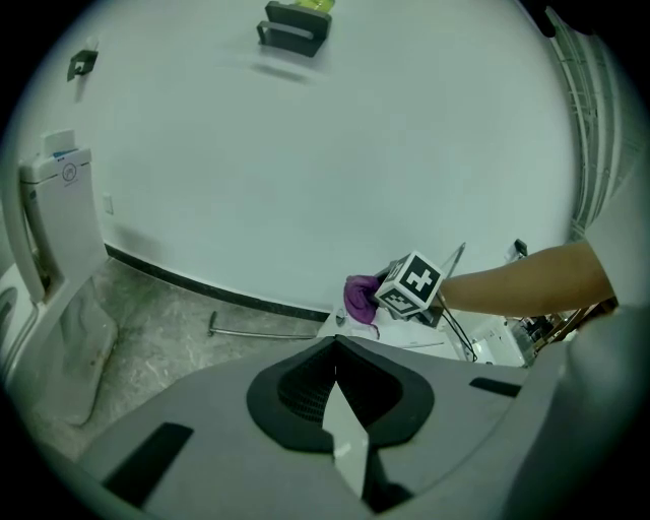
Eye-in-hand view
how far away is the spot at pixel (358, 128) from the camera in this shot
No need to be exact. Close to 36 cm.
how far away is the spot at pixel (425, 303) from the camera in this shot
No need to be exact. Close to 19 cm.
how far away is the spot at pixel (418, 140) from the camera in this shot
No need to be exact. Close to 39 cm.
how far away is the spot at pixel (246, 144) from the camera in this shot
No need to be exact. Close to 35 cm.
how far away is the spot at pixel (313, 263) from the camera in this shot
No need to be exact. Close to 64 cm.
